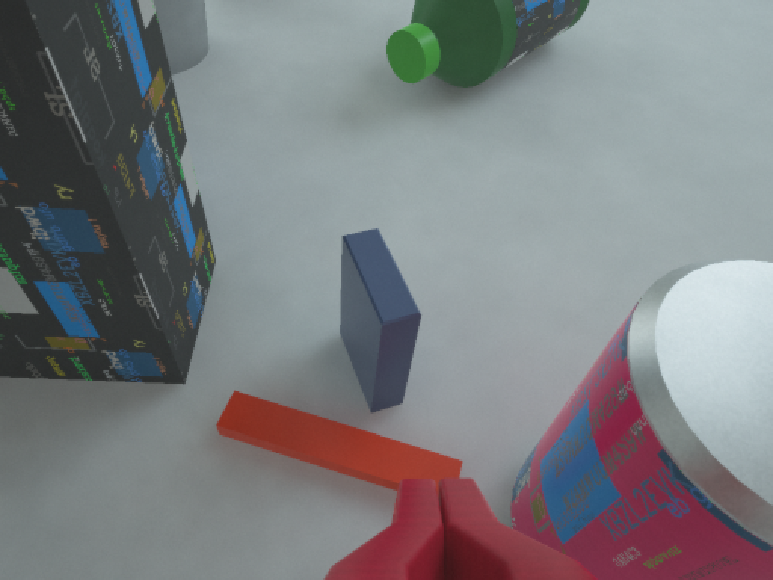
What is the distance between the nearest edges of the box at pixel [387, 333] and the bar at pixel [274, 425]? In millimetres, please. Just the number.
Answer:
11
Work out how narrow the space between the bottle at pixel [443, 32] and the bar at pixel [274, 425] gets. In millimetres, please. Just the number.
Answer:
208
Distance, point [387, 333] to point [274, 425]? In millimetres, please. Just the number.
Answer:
63
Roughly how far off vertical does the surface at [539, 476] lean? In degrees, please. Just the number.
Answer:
0
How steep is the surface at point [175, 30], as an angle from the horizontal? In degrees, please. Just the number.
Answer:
86
